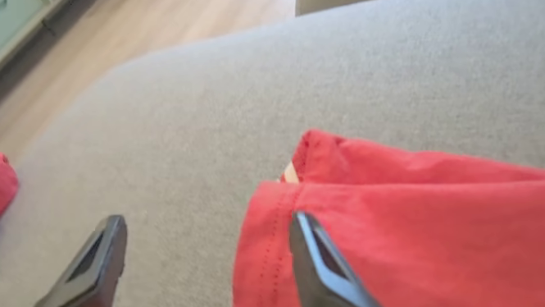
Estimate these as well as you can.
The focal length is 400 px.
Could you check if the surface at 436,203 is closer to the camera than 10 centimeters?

no

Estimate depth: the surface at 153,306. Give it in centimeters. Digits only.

20.8

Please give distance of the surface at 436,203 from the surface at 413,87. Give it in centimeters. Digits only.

11.9

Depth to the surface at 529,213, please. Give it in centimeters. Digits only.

13.4

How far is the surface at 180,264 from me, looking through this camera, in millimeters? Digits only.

221

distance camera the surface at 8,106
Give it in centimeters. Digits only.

171.1

